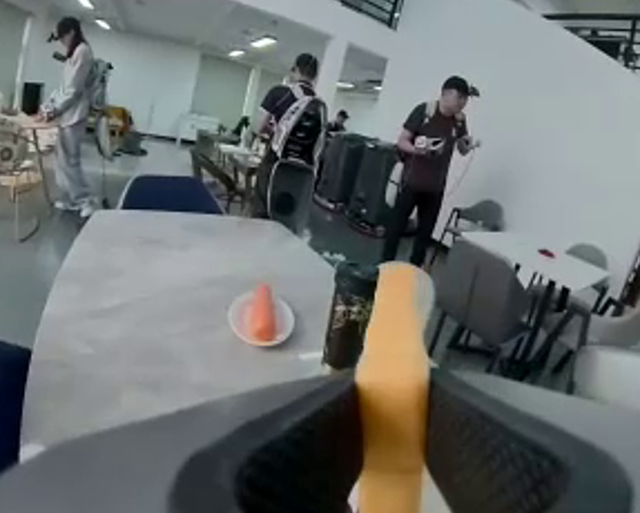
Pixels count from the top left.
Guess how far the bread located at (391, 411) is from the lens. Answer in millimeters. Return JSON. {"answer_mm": 105}
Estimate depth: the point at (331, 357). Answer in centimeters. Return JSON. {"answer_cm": 57.1}
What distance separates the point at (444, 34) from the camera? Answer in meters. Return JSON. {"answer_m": 3.151}
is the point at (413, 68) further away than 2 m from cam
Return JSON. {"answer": true}
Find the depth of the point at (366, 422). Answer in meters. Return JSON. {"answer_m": 0.108}
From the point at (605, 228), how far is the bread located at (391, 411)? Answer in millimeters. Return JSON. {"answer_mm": 2949}
